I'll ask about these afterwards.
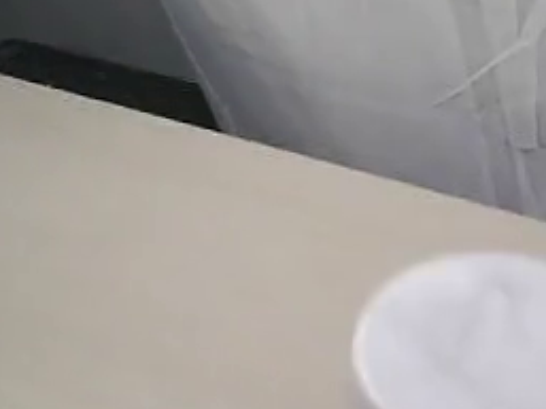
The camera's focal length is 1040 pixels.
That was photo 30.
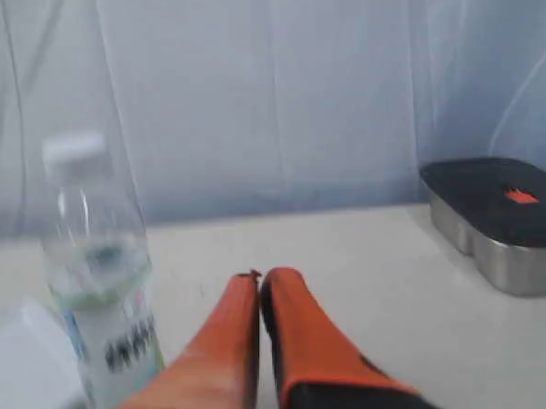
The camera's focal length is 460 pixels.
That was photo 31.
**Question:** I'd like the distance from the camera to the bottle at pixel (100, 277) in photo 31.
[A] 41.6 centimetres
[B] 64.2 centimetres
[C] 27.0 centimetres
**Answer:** C

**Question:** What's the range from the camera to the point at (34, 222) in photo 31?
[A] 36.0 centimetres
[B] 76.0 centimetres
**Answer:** B

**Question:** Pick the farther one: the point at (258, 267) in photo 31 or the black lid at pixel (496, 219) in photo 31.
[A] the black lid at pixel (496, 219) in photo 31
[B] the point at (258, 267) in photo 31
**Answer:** B

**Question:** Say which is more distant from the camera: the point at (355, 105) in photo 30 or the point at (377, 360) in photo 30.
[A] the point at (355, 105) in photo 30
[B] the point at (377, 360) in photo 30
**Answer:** A

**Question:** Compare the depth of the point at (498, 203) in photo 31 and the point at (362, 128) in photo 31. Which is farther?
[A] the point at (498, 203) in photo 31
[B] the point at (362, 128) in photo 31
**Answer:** B

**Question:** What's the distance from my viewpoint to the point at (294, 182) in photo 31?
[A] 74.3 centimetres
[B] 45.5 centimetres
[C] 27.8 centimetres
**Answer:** A

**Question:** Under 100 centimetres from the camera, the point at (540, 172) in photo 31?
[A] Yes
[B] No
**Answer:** A

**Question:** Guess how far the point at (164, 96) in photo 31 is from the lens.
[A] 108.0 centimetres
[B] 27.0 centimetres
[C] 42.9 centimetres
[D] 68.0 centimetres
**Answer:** D

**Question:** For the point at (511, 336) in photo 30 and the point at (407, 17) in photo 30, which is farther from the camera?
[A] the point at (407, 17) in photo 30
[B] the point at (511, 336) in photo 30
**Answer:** A

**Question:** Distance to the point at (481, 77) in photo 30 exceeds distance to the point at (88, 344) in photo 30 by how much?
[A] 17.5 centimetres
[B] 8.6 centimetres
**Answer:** B

